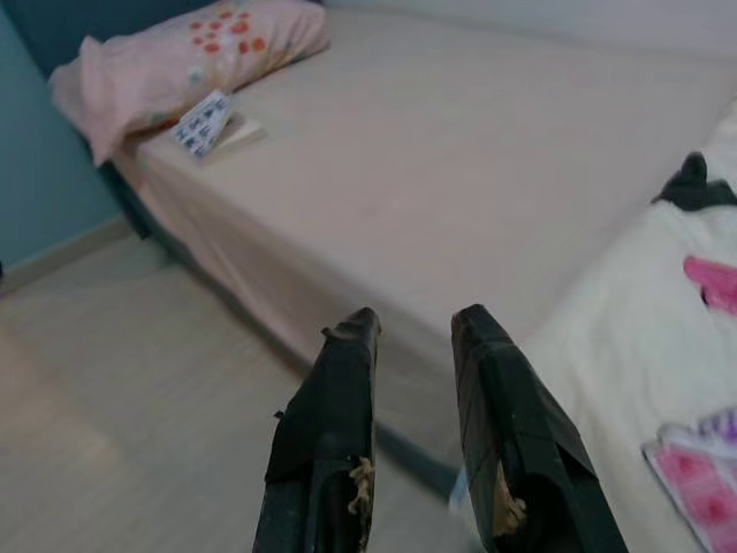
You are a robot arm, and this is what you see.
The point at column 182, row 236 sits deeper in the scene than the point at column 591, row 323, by 579 millimeters.
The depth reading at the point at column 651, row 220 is 498 millimeters.
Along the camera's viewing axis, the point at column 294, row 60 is 1139 millimeters out.
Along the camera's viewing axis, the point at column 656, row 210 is 510 millimeters out.
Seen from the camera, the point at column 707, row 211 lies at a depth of 485 millimeters.
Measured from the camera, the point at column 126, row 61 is 956 millimeters away.
